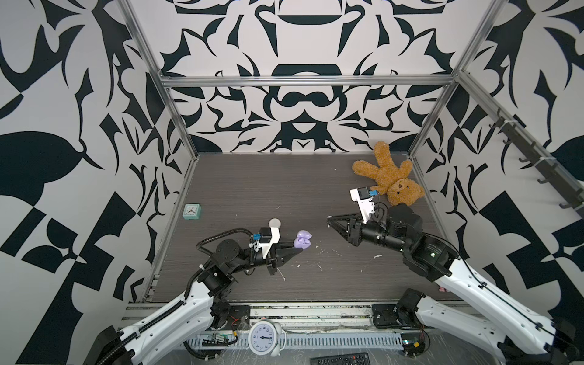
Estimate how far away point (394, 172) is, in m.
1.04
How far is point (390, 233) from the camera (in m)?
0.53
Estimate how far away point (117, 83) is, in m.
0.74
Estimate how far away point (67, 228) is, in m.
0.58
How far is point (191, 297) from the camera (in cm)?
53.5
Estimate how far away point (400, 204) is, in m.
0.52
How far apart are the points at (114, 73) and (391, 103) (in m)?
1.08
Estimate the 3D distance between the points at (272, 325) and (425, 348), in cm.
47.2
